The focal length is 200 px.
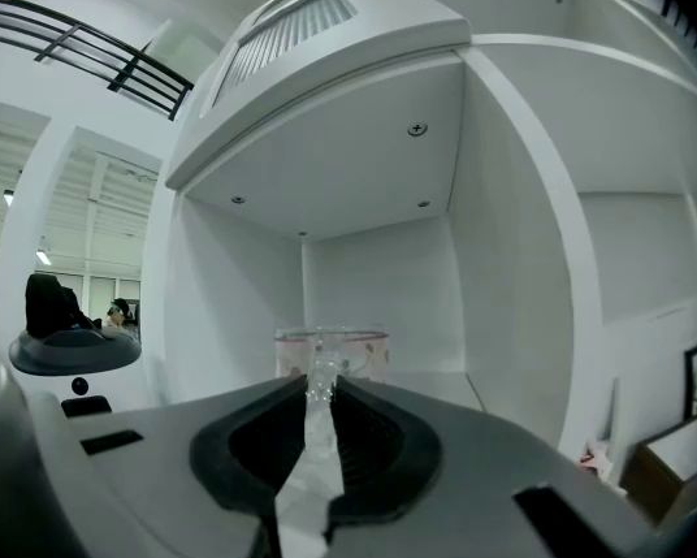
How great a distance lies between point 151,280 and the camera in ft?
2.598

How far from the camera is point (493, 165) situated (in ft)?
0.307

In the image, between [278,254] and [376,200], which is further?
[278,254]

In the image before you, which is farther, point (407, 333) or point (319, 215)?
point (407, 333)

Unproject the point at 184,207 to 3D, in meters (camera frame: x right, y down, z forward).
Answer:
(-0.166, -0.075, 0.154)

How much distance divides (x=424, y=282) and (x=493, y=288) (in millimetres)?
145

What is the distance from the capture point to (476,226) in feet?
0.506

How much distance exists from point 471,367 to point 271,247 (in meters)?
0.315

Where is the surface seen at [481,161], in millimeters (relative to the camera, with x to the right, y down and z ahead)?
(89, -76, 107)

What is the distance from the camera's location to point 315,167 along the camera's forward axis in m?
0.161

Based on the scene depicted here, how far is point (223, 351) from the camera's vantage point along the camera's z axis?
17.9 cm

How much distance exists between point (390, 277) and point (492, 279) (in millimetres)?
171

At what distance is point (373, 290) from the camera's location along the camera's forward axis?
309 millimetres

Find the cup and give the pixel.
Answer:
[330,349]

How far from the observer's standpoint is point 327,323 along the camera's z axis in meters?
0.334

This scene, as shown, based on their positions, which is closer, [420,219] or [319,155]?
[319,155]

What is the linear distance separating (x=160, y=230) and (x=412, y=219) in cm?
125.9

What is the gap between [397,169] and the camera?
0.571 ft
